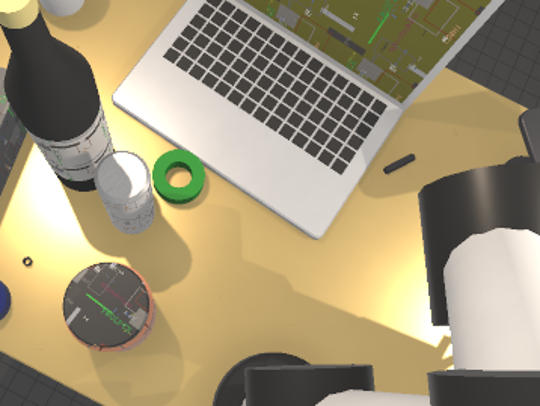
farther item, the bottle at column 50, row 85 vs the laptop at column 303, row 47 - the laptop
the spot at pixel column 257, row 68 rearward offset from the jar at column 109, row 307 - 8.2 inches
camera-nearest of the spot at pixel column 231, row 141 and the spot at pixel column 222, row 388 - the spot at pixel column 222, row 388
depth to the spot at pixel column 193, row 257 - 23.9 inches
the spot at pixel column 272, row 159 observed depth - 25.5 inches
